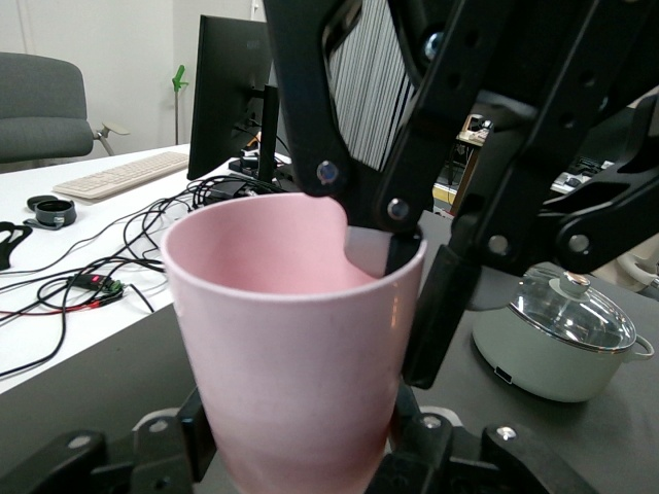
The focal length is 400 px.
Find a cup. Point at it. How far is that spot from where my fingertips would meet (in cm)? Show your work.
Where the fingertips would meet: pixel (307, 402), depth ≈ 16.4 cm
Cup: pixel (296, 337), depth ≈ 8.1 cm
Forward = object depth - fingertip depth = 8.1 - 16.4 = -8.3 cm
Right of the fingertips ≈ 0.3 cm
Down from the fingertips ≈ -4.5 cm
Straight-line distance = √(forward² + right² + down²) = √((-8.3)² + 0.3² + (-4.5)²) = 9.4 cm
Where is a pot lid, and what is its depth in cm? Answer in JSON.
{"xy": [559, 303], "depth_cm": 68.2}
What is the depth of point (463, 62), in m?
0.09
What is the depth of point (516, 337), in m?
0.65
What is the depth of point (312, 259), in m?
0.14
